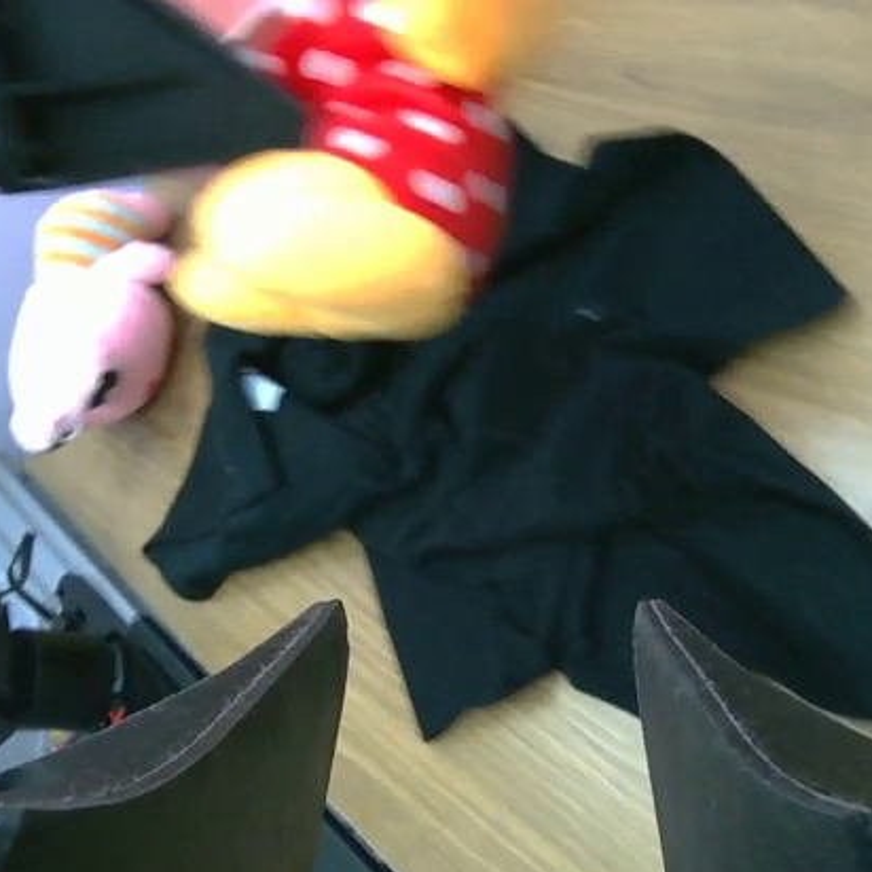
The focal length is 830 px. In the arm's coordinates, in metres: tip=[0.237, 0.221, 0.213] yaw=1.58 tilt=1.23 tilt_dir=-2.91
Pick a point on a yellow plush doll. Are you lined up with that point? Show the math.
Yellow plush doll: at (362, 231)
Spot straight below the gripper: (798, 692)
Error right in the picture ≈ -0.044 m
Error up in the picture ≈ 0.104 m
Picture right, in the arm's axes = (cos(yaw), sin(yaw)) = (cos(1.58), sin(1.58)) = (-0.009, 1.000)
Picture up, in the arm's axes = (-sin(yaw), cos(yaw)) = (-1.000, -0.009)
Move = error right × picture right + error up × picture up = -0.044 × (-0.009, 1.000) + 0.104 × (-1.000, -0.009) = (-0.104, -0.045) m
Target = tip + move = (0.237, 0.221) + (-0.104, -0.045) = (0.133, 0.176) m
Length of the move = √((-0.104)² + (-0.045)²) = 0.113 m
Lined up (within 0.02 m)? 0.113 ≥ 0.02, so no
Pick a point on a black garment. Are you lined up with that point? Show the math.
Black garment: at (538, 470)
Spot straight below the gripper: (798, 692)
Error right in the picture ≈ -0.084 m
Error up in the picture ≈ 0.092 m
Picture right, in the arm's axes = (cos(yaw), sin(yaw)) = (cos(1.58), sin(1.58)) = (-0.009, 1.000)
Picture up, in the arm's axes = (-sin(yaw), cos(yaw)) = (-1.000, -0.009)
Move = error right × picture right + error up × picture up = -0.084 × (-0.009, 1.000) + 0.092 × (-1.000, -0.009) = (-0.091, -0.085) m
Target = tip + move = (0.237, 0.221) + (-0.091, -0.085) = (0.146, 0.136) m
Length of the move = √((-0.091)² + (-0.085)²) = 0.125 m
Lined up (within 0.02 m)? 0.125 ≥ 0.02, so no
